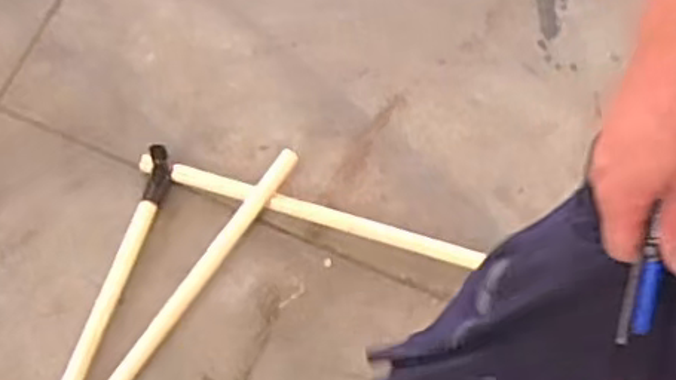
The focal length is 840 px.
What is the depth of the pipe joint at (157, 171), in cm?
131.2
